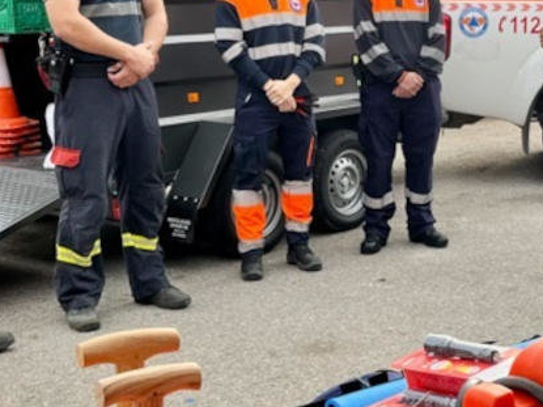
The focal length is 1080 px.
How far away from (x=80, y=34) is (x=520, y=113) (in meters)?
4.19

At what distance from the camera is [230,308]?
562 centimetres

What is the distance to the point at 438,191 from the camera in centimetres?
840

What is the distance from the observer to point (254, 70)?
19.4 feet

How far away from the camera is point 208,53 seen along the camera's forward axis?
21.1ft

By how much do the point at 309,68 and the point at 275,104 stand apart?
33cm

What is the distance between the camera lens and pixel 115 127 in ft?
17.3

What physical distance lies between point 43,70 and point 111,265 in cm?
157

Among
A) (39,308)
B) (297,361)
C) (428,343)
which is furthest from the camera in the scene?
(39,308)

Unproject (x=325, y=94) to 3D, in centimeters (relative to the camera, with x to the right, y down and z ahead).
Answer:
(35, -72, 710)

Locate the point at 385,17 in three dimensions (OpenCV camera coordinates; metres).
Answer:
(0.68, -1.11, 6.37)

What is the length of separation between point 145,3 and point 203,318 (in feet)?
5.26

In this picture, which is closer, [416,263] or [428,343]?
[428,343]

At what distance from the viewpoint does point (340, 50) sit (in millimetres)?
7217

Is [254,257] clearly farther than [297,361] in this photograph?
Yes

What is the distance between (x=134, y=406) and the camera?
2.23 metres

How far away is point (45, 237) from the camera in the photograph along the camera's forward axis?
24.3 feet

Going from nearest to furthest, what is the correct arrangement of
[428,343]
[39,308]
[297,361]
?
[428,343] → [297,361] → [39,308]

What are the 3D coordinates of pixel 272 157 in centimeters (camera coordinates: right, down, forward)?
(1, -27, 644)

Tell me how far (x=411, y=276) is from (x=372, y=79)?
1282 mm

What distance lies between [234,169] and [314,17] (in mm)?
986

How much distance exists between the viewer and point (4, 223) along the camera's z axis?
18.6 feet

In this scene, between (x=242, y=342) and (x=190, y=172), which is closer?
(x=242, y=342)
